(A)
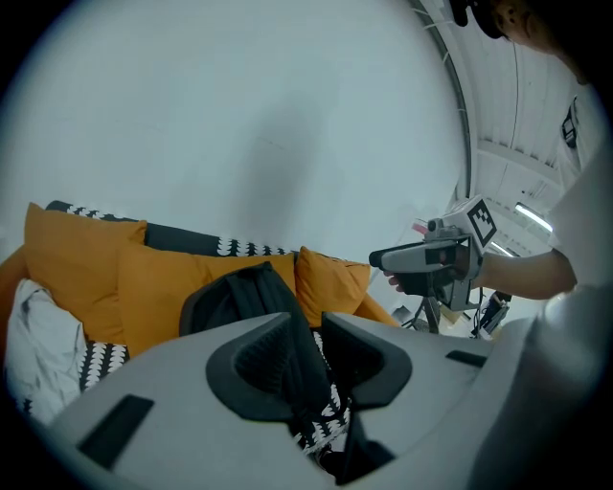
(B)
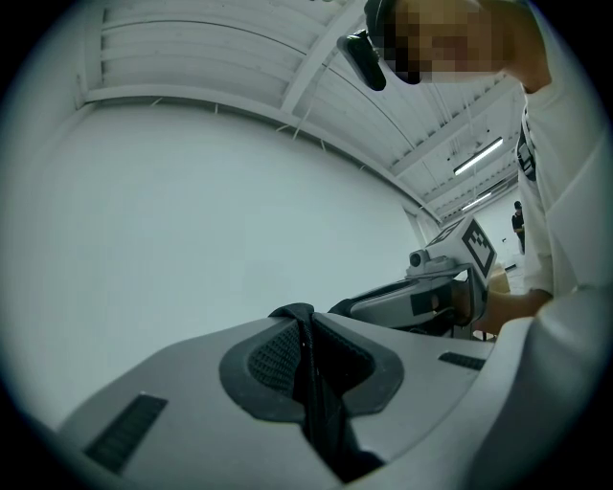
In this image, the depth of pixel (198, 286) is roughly 494 mm.
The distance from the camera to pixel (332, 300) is 809 mm.
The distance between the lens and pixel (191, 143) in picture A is 319 mm.
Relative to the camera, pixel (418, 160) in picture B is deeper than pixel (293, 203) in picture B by 932 mm.
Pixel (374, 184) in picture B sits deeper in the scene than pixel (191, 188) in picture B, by 1452 mm.
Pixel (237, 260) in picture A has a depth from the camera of 422 mm.
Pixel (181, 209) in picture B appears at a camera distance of 565 mm.
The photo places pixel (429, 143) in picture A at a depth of 900 mm.
